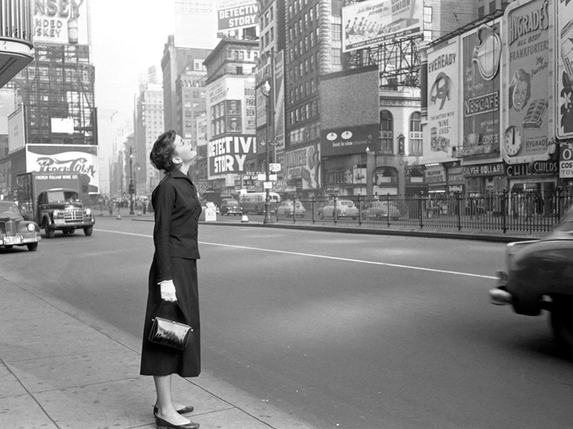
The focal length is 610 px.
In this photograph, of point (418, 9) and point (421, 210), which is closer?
point (421, 210)

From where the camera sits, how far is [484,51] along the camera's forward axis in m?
42.3

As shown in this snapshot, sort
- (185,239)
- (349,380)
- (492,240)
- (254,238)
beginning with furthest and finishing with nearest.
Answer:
(254,238)
(492,240)
(349,380)
(185,239)

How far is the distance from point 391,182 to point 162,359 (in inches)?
2736

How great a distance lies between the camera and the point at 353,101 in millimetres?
71342

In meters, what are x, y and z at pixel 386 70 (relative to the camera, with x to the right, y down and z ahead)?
(12.12, -17.43, 73.42)

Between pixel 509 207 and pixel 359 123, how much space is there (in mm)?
51140

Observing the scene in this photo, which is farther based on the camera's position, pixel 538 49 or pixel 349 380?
pixel 538 49

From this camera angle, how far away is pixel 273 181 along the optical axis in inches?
3127

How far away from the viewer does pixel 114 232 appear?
29.7 m

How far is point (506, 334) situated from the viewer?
22.1 feet

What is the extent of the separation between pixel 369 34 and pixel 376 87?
5913 millimetres

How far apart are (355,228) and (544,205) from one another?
9100 millimetres

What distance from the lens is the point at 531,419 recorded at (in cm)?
420

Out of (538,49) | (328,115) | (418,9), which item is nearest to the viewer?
(538,49)

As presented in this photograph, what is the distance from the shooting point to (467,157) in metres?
44.2

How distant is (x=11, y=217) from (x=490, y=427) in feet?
58.8

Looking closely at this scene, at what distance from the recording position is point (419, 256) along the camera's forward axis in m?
14.8

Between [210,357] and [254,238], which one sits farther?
[254,238]

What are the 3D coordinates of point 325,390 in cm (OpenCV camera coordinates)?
(32, 146, 499)

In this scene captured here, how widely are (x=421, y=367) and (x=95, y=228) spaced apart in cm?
3147

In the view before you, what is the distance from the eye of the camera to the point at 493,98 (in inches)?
1630

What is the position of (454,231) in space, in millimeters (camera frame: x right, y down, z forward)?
(6280, 625, 22633)
